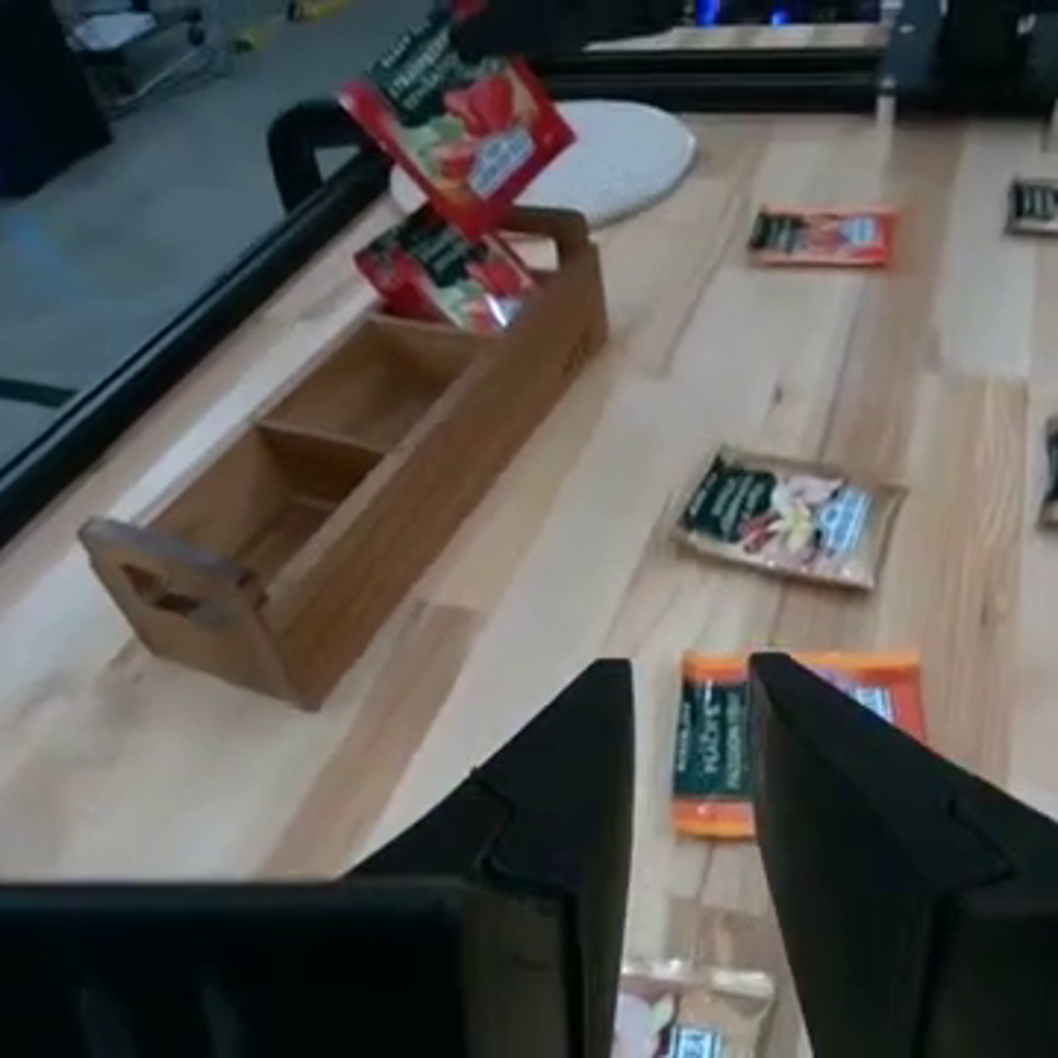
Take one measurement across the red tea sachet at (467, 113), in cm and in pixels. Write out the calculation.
Actual size ≈ 6.5 cm
Edge pixels: (405, 170), (523, 63)
Size in the image = √((523 − 405)² + (170 − 63)²) = 159 px
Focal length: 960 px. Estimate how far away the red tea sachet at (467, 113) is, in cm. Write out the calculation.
Distance = focal length × actual size / size in the image = 960 × 6.5 / 159 = 39.2 cm
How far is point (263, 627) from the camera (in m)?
0.29
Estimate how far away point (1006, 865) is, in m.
0.06
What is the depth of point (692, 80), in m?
0.68
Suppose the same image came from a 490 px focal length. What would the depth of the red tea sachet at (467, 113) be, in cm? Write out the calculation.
Distance = focal length × actual size / size in the image = 490 × 6.5 / 159 = 20.0 cm
